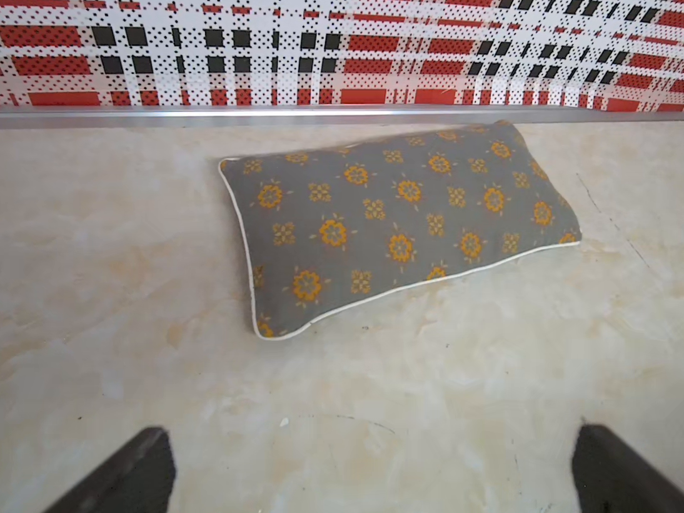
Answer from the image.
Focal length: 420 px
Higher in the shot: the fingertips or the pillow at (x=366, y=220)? the pillow at (x=366, y=220)
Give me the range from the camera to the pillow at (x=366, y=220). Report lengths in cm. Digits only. 37.9
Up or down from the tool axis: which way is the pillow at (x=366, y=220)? down
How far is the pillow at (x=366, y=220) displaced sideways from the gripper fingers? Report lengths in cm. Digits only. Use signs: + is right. -0.4
